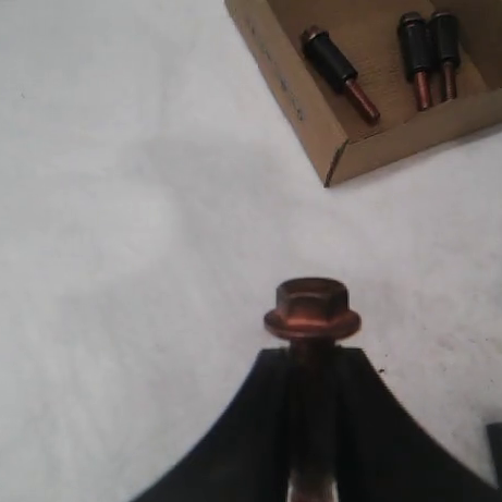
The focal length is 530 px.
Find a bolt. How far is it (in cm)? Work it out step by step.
Position in the image: (329, 60)
Edge pixels: (306, 30), (376, 122)
Size in the image = sqrt((376 - 306)^2 + (122 - 30)^2) = 116 px
Physical size: about 7.8 cm
Depth = focal length * physical size / size in the image = 530 * 7.8 / 116 = 35.6 cm
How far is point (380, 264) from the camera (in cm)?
32.6
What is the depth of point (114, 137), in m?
0.33
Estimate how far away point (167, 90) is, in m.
0.35
